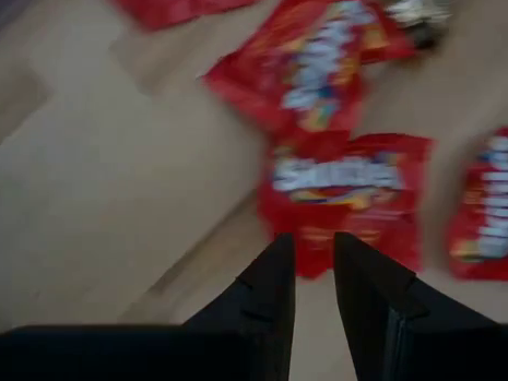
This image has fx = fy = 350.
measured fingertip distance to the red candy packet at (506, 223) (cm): 10
